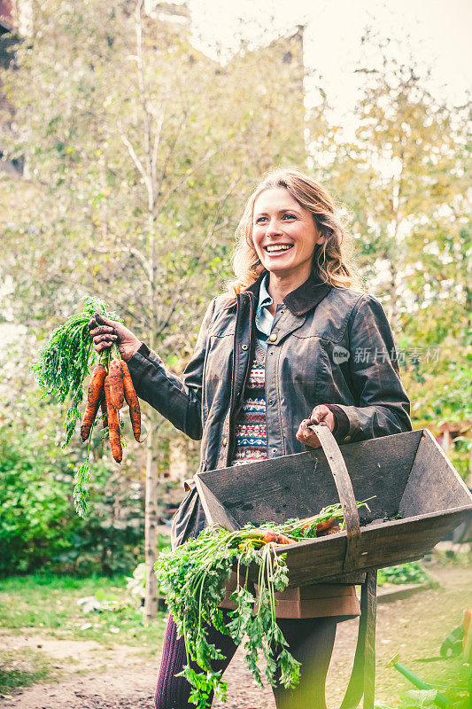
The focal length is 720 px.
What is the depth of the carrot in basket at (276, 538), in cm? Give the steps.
Edges: (263, 536), (295, 541)
Physical span ≈ 7.7 cm
Span in the image = √((295 - 263)² + (541 - 536)²) = 32 px
Depth = focal length · physical span / span in the image = 720 · 7.7 / 32 = 173.2 cm
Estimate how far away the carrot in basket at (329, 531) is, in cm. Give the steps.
Edges: (317, 534), (340, 529)
Physical span ≈ 6.2 cm
Span in the image = √((340 - 317)² + (534 - 529)²) = 24 px
Depth = focal length · physical span / span in the image = 720 · 6.2 / 24 = 186.0 cm
